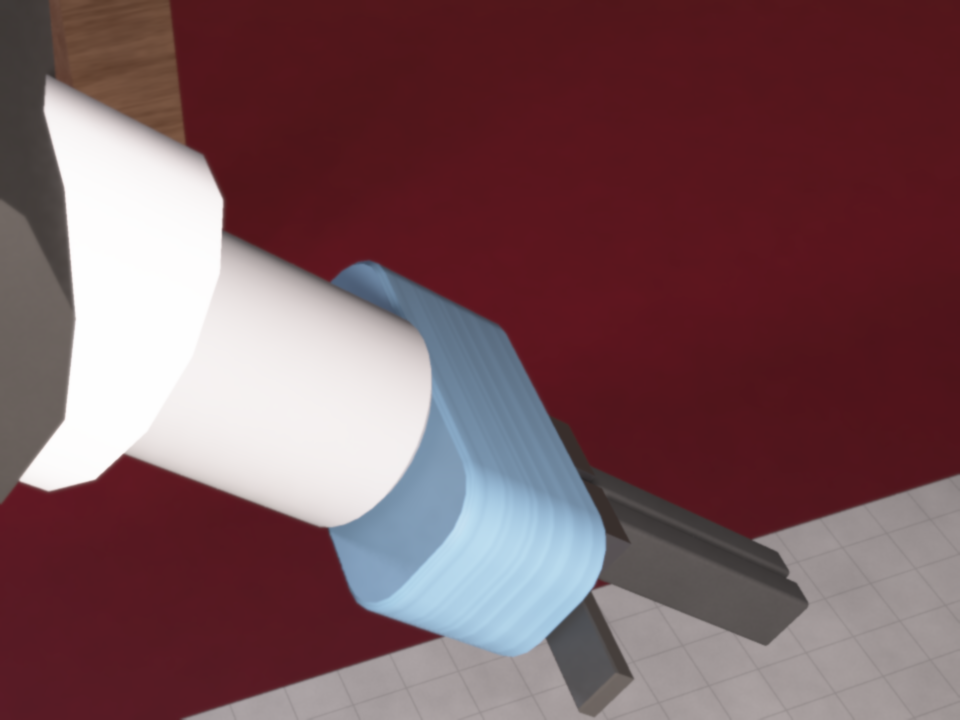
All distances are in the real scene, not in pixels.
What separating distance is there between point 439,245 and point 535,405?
217.6cm

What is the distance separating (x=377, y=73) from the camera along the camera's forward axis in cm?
294.8

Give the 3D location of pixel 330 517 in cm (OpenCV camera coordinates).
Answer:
(-3.3, 3.4, 39.3)

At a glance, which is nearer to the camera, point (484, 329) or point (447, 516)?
point (447, 516)

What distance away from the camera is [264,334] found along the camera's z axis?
14.21 inches

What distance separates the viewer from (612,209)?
2.668 meters

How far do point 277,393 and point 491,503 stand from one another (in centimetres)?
5.1

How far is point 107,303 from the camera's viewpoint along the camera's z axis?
325mm

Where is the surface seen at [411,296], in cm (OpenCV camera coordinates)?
(-1.6, -1.5, 42.6)

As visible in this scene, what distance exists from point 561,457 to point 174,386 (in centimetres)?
10.2

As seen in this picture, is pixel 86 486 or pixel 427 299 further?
pixel 86 486

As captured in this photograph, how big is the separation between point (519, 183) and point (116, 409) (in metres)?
2.402

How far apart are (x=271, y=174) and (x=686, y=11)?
33.18 inches

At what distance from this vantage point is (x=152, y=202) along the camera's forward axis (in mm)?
334

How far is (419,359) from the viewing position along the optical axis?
39.2cm

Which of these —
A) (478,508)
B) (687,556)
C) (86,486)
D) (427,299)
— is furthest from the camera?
(86,486)

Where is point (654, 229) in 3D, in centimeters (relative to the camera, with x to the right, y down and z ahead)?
(25.6, -19.1, 263.2)

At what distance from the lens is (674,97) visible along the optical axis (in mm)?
2904

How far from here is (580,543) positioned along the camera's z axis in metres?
0.394

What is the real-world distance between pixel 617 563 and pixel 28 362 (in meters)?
0.198

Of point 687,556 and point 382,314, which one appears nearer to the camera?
point 382,314

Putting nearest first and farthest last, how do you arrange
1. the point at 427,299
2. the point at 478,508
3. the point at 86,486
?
the point at 478,508 < the point at 427,299 < the point at 86,486

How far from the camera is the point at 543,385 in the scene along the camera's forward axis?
236.7cm
